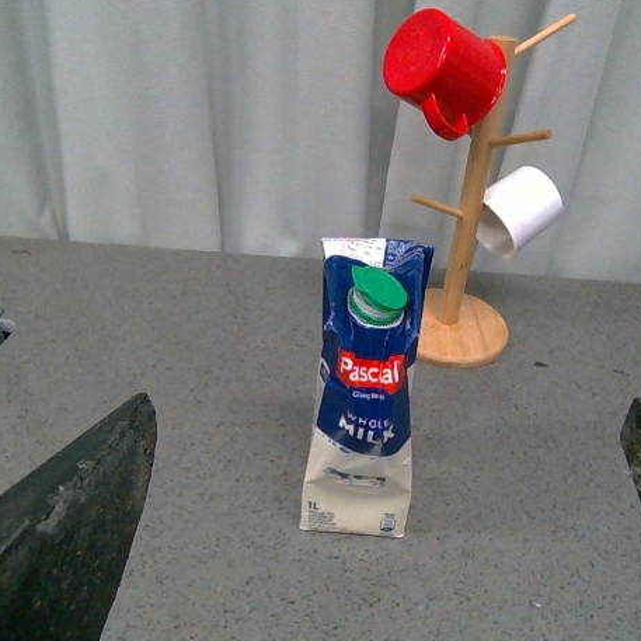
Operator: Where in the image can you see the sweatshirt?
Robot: No sweatshirt in this image
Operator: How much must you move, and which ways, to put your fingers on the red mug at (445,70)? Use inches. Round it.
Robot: right by 3; up by 1; forward by 14
